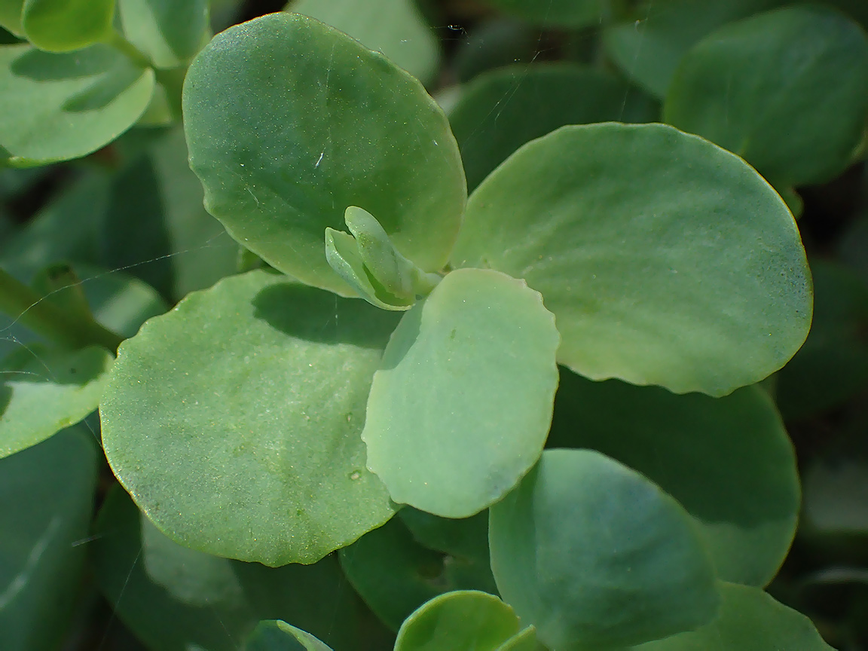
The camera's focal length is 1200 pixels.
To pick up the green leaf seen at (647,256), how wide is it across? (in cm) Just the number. 2.2
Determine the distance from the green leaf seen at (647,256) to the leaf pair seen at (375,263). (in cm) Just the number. 2.3
